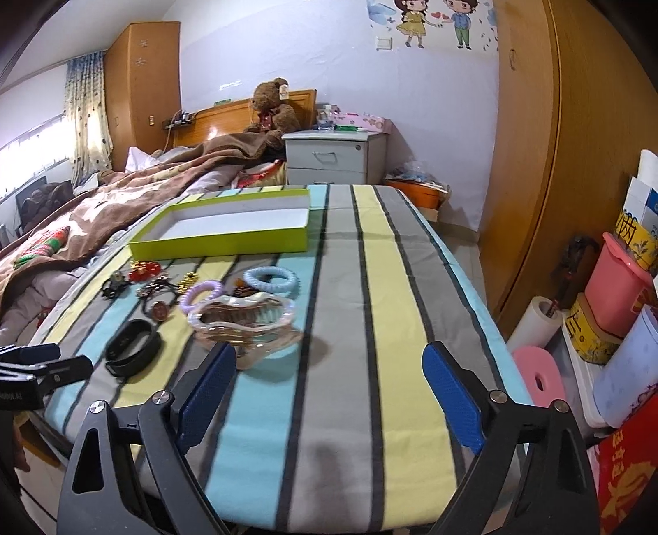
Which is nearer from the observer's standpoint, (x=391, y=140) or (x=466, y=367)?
(x=466, y=367)

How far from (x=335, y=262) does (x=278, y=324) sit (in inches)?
5.55

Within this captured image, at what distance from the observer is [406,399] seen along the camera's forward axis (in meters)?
0.156

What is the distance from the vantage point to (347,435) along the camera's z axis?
0.137 metres

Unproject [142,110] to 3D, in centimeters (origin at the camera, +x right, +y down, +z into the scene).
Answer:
(-159.3, -143.3, 137.5)

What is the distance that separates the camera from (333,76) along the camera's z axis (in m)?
1.194

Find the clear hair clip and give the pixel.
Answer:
(243, 321)

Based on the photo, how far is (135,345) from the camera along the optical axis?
0.188 m

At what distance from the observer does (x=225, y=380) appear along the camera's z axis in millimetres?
94

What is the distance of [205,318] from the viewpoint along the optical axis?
193 millimetres

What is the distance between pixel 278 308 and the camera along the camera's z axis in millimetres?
192

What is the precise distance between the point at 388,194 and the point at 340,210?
0.486 feet

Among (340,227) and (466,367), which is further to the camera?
(340,227)

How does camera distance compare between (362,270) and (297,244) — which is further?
(297,244)

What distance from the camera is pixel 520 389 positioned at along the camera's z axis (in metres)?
0.144

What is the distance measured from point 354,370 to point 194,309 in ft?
0.456

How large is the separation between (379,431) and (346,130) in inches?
51.67

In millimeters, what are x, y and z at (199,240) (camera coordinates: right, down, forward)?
(-165, -47, 297)
